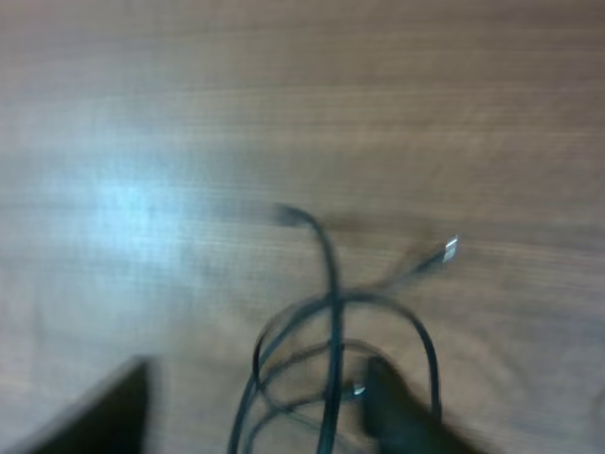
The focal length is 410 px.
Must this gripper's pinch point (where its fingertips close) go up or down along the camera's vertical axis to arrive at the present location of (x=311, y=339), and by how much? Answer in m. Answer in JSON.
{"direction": "down", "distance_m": 0.036}

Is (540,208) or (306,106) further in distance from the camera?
(306,106)

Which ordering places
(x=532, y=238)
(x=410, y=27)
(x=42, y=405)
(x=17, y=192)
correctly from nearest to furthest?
(x=532, y=238)
(x=410, y=27)
(x=42, y=405)
(x=17, y=192)

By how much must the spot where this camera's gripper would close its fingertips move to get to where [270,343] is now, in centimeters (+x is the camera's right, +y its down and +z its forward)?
(-1.1, 4.1, 16.9)

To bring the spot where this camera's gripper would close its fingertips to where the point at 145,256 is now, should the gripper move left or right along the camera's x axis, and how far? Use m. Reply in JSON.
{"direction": "left", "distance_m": 0.104}

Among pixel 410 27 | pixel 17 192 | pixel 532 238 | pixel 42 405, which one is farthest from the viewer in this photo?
pixel 17 192

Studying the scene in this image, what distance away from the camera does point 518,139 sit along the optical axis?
251 millimetres

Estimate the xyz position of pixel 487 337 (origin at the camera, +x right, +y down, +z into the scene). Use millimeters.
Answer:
(104, 63, 242)

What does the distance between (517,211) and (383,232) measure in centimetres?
7.5

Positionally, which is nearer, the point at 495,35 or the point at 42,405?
the point at 495,35

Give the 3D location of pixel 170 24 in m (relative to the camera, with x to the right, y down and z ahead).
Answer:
(-0.101, -0.155, 0.303)

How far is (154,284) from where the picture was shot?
0.283 m

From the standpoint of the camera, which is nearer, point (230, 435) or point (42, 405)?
point (230, 435)

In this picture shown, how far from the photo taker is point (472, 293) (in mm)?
246

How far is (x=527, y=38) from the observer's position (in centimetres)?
25.6

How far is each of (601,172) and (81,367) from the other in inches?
14.07

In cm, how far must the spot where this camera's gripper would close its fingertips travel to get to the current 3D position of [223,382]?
19.0

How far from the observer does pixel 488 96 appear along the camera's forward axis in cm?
25.6

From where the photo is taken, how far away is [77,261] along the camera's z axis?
0.296 metres

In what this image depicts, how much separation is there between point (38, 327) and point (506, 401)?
323mm

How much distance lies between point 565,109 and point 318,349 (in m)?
0.202

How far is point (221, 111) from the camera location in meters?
0.287

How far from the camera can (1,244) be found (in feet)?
1.021

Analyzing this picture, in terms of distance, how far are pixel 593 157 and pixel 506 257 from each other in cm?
7.3

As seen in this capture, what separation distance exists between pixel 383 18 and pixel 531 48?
0.090m

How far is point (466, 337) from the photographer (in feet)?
0.801

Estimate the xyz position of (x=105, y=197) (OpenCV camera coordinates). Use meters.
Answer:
(-0.150, -0.023, 0.298)
